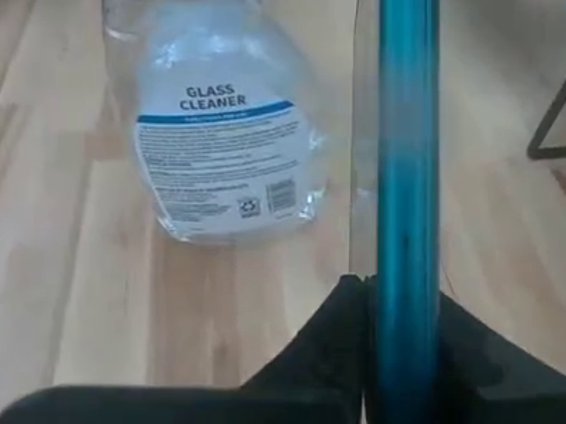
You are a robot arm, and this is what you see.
[INFO] point (168, 199) camera distance (centimetres): 26.6
[INFO] 3D dist point (168, 199) to point (50, 14) (centimetres): 33.6
[INFO] depth difference (point (185, 308) farther than point (429, 41)) (centimetres): 22.2
[INFO] point (50, 14) distance from lens (centimetres): 48.6
